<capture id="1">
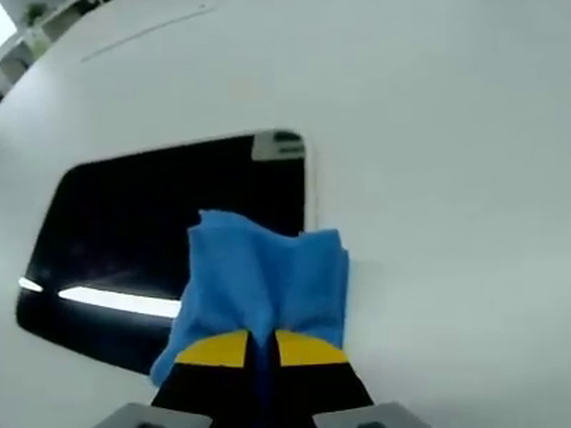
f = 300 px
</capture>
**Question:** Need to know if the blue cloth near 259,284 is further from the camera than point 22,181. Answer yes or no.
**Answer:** No.

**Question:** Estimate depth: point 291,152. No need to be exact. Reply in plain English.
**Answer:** The photo places point 291,152 at a depth of 7 inches.

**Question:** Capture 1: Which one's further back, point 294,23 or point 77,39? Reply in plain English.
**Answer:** Between point 294,23 and point 77,39, the object deeper in the scene is point 77,39.

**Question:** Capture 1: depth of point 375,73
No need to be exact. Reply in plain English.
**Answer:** Judging by eye, point 375,73 is 9 inches from the camera.

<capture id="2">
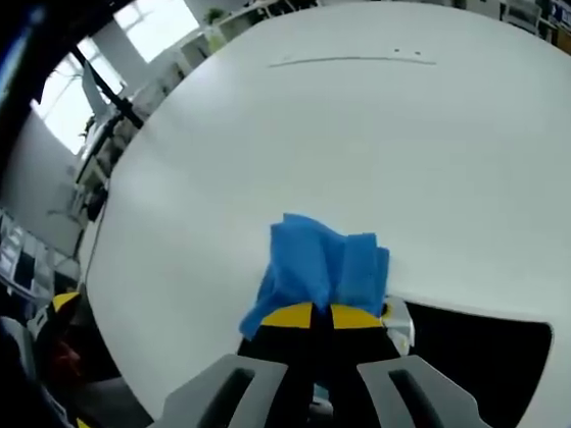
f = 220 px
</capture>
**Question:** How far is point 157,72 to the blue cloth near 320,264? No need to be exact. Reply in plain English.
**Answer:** Going straight from point 157,72 to the blue cloth near 320,264 covers 201 inches.

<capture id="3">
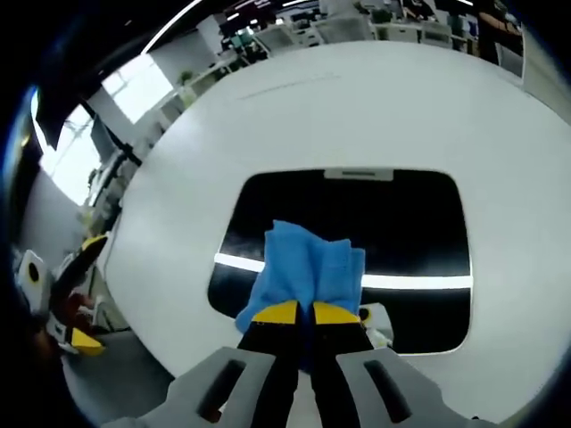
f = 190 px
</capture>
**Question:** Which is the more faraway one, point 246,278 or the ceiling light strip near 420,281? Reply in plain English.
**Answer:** Of point 246,278 and the ceiling light strip near 420,281, the one with the larger depth is point 246,278.

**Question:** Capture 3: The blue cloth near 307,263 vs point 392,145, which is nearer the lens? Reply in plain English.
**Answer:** The nearer to the camera, of the blue cloth near 307,263 and point 392,145, is the blue cloth near 307,263.

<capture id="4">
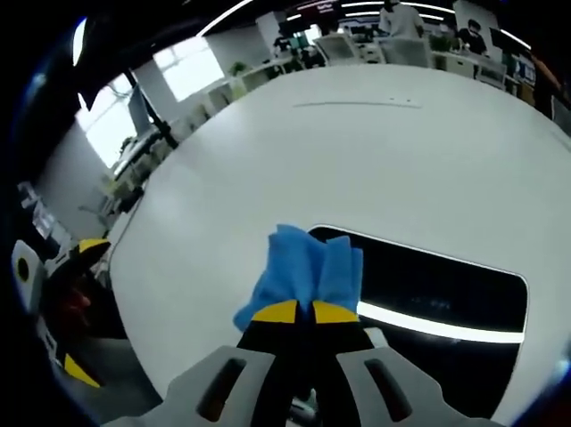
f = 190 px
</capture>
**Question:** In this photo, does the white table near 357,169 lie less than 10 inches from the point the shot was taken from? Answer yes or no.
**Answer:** Yes.

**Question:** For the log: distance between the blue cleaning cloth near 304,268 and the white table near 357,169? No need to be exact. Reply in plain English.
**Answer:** The vector from the blue cleaning cloth near 304,268 to the white table near 357,169 has a length of 5 inches.

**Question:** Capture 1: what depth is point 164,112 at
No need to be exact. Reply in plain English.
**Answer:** Point 164,112 appears at a camera distance of 10 inches.

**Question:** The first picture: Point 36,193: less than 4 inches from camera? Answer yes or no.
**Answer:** No.

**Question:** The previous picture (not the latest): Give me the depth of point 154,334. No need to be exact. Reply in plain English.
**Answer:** The range from the camera to point 154,334 is 6 inches.

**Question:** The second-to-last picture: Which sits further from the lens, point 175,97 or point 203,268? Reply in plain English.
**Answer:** Looking at point 203,268 and point 175,97, the one further back is point 175,97.

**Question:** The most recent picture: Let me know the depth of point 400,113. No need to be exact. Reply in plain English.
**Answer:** The camera sees point 400,113 at a depth of 10 inches.

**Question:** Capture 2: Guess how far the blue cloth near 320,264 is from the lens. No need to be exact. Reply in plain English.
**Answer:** Looking through the camera, the blue cloth near 320,264 is about 5 inches away.

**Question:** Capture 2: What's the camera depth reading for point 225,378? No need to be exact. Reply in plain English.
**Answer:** The camera sees point 225,378 at a depth of 2 inches.

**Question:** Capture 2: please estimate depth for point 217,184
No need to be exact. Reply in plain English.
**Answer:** Along the camera's viewing axis, point 217,184 is 9 inches out.

